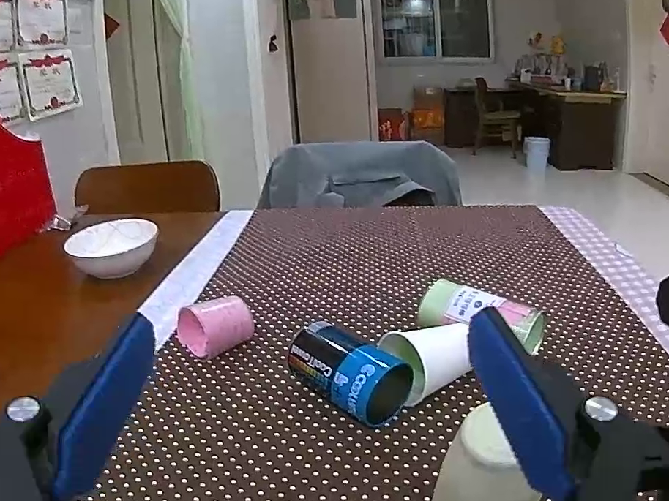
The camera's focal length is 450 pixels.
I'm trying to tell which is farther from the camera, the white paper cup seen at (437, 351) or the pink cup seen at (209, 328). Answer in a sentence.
Comparing how far the white paper cup seen at (437, 351) and the pink cup seen at (209, 328) are from the camera, the farther is the pink cup.
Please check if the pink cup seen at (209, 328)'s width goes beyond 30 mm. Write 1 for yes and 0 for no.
1
